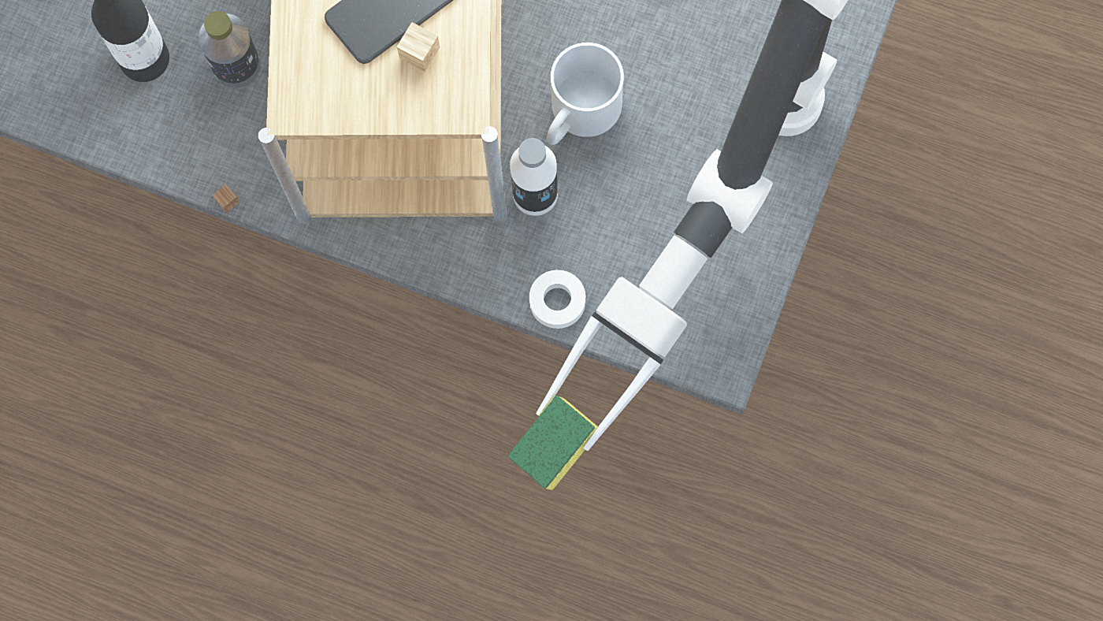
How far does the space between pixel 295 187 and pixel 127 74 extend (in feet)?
0.995

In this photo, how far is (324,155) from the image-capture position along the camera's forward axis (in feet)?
7.015

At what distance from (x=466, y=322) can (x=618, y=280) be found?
0.951 metres

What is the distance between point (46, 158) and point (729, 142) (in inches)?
56.96

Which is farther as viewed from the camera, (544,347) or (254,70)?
(544,347)

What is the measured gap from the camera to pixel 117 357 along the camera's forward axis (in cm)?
302.2

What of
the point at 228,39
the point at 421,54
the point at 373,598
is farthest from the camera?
the point at 373,598

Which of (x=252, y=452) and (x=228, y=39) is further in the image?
(x=252, y=452)

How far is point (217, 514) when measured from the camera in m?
2.958

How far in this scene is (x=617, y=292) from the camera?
6.871 ft

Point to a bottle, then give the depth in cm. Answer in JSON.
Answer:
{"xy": [229, 50], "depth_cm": 222.4}

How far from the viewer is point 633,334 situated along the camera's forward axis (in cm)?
208.2

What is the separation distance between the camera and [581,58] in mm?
2270

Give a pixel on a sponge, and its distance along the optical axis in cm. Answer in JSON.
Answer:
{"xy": [553, 443], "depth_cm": 209.4}

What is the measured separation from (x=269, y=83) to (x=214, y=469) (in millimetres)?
1092

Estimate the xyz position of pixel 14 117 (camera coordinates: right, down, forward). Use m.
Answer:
(-0.634, -0.227, 2.312)

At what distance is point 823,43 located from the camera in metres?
2.074

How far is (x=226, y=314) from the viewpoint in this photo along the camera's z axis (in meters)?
3.037

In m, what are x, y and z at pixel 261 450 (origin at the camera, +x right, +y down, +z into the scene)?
(-0.441, 0.213, 2.982)
